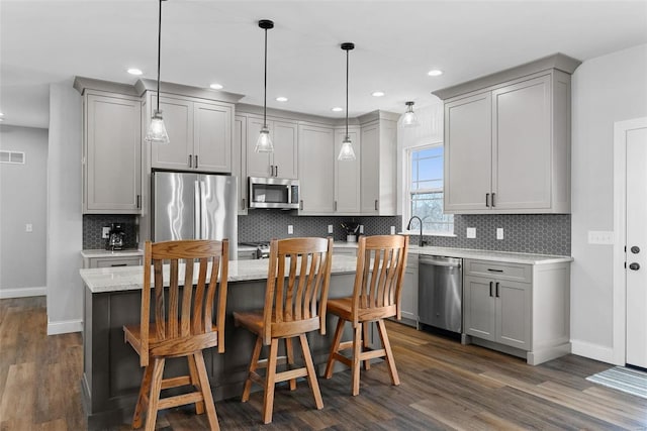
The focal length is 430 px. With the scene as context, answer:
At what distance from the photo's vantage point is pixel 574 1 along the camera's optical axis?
2.78 m

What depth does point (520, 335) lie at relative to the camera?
3695mm

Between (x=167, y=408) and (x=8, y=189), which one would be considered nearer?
(x=167, y=408)

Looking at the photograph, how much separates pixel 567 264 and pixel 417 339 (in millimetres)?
1559

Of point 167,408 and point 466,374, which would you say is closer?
point 167,408

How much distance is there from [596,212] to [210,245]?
129 inches

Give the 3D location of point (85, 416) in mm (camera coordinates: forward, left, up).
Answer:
(2629, 1446, -1222)

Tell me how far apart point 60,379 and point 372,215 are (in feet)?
12.9

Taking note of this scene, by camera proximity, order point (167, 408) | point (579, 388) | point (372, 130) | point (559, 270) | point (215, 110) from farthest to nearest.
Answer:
point (372, 130), point (215, 110), point (559, 270), point (579, 388), point (167, 408)

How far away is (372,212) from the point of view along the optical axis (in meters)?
5.82

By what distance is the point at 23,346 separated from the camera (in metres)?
4.10

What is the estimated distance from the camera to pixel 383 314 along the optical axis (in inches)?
119

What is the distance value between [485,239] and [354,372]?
2453mm

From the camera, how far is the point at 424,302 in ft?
15.1

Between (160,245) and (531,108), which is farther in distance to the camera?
(531,108)

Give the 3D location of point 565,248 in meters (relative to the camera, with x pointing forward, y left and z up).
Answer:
(3.94, -2.20, -0.30)

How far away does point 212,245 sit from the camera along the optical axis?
2.24 meters

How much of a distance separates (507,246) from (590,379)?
4.91ft

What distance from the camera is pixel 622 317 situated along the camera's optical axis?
11.7ft

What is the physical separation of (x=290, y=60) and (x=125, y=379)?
2.83 m

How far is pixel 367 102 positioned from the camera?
527 cm

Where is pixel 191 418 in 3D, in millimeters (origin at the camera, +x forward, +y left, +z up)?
(2633, 802, -1236)

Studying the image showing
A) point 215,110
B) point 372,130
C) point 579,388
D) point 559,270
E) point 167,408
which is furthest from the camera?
point 372,130
